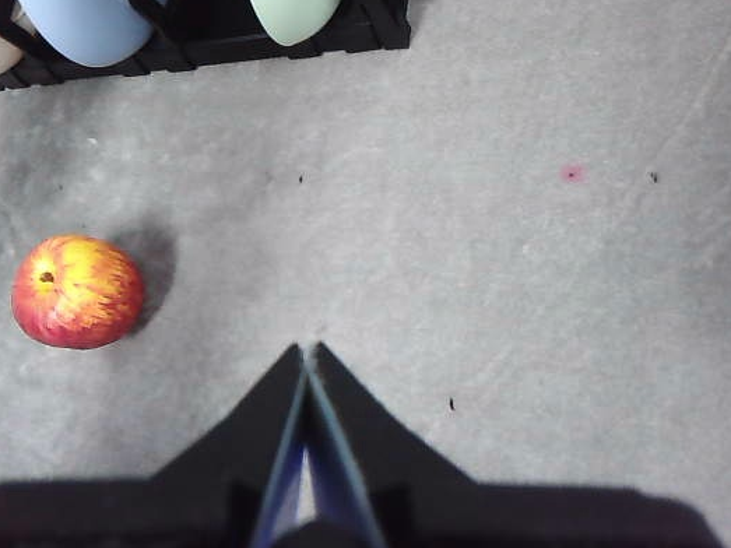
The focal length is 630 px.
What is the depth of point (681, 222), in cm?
29.5
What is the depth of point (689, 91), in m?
0.31
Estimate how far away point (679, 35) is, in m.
0.32
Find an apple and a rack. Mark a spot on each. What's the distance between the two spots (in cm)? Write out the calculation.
Apple: pixel (77, 298), depth ≈ 37.8 cm
Rack: pixel (207, 25), depth ≈ 46.2 cm
Gap in the image plane ≈ 20.2 cm
Depth gap = 46.2 − 37.8 = 8.4 cm
Straight-line distance = √(gap in the image plane² + depth gap²) = √(20.2² + 8.4²) = 21.9 cm
